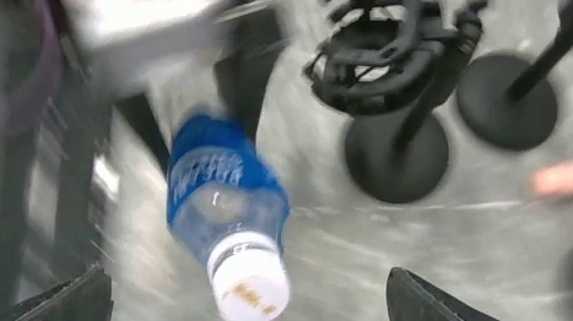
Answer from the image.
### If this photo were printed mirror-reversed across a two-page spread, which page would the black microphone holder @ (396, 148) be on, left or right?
left

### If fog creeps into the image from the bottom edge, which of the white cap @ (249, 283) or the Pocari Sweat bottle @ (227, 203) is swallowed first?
the white cap

